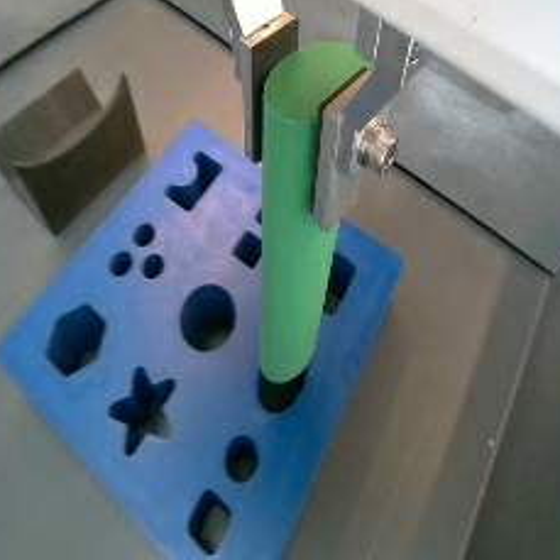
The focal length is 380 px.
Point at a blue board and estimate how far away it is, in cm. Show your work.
Location: (140, 355)
Endpoints: (68, 264), (329, 438)
Size in pixels = √((329 − 68)² + (438 − 264)²) = 314 px
True size ≈ 22.7 cm
Depth = focal length × true size / size in pixels = 380 × 22.7 / 314 = 27.5 cm
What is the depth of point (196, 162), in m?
0.372
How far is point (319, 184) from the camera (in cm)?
12.6
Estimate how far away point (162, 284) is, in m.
0.304
